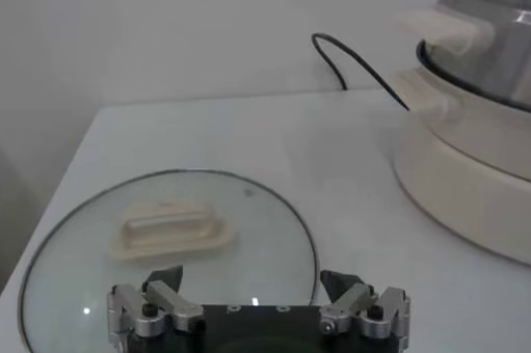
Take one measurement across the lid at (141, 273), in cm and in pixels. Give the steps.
True size ≈ 28.7 cm
Edges: (18, 324), (294, 210)
Size in the image = √((294 - 18)² + (324 - 210)²) = 299 px
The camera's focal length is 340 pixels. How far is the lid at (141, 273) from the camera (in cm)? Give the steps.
Distance from the camera = focal length × true size / size in the image = 340 × 28.7 / 299 = 32.6 cm
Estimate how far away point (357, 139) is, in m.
0.514
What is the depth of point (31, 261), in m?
0.343
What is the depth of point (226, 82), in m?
0.618
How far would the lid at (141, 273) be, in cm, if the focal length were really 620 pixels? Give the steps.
Distance from the camera = focal length × true size / size in the image = 620 × 28.7 / 299 = 59.5 cm
